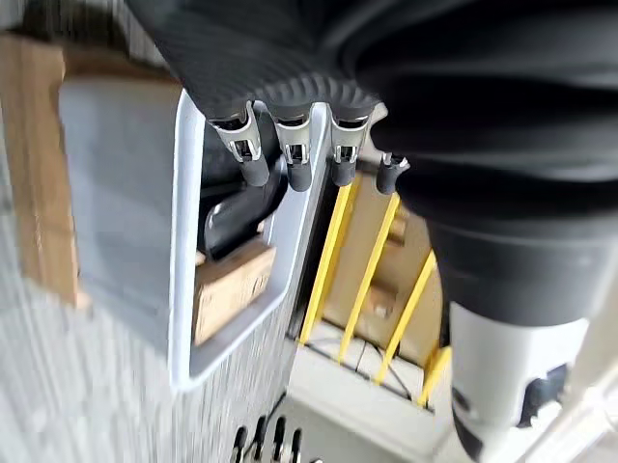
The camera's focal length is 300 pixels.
- depth of pixel (137, 391)
Measure in centimetres.
- 98.5 centimeters
- Pixel (247, 82) or pixel (173, 321), farther from camera?
- Pixel (173, 321)
- Given 30 centimeters, is pixel (251, 252) nearer the camera than that? (Y/N)
- N
- 3 centimeters: is pixel (333, 71) farther than that from the camera? (Y/N)
- Y
